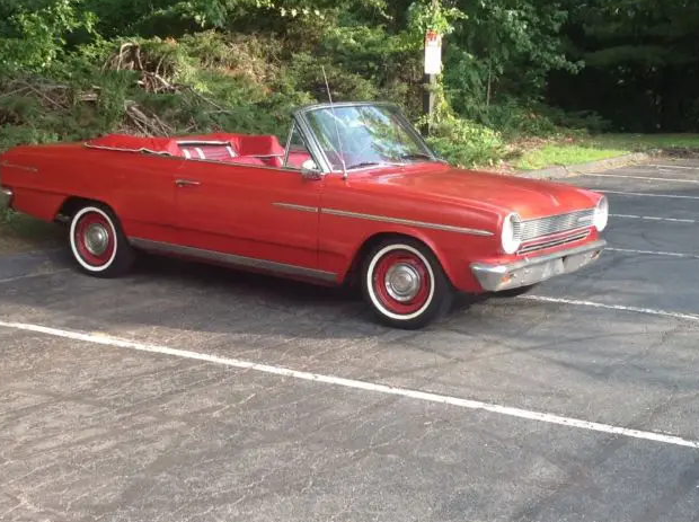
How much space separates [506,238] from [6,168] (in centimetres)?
466

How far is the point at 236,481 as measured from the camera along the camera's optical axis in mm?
3795

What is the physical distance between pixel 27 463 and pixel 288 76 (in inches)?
574

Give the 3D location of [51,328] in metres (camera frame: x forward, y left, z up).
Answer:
(6.07, 2.02, -0.46)

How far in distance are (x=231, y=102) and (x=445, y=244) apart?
9.80 m

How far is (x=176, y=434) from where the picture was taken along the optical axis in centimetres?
429

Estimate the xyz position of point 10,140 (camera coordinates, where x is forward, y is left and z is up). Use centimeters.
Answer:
(1062, 401, 143)

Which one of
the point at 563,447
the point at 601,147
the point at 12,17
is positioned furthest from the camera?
the point at 601,147

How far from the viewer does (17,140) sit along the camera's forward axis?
10.7 m

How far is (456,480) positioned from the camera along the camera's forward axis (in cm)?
381

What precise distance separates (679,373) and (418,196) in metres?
1.96

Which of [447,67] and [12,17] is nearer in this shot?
[12,17]

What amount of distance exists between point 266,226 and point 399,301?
1.14 metres

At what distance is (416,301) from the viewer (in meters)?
6.07

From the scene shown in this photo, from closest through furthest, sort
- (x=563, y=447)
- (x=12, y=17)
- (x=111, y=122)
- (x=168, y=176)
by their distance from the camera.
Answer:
(x=563, y=447)
(x=168, y=176)
(x=111, y=122)
(x=12, y=17)

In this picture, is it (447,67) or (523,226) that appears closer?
(523,226)

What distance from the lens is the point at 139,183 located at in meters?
7.12

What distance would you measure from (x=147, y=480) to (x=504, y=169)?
1207 centimetres

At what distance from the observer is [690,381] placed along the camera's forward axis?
5.06 metres

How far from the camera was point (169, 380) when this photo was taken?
5056 mm

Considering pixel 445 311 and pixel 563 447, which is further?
pixel 445 311

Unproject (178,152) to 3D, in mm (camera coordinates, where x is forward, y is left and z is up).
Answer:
(7329, 1398, 886)

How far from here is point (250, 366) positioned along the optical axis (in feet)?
17.4
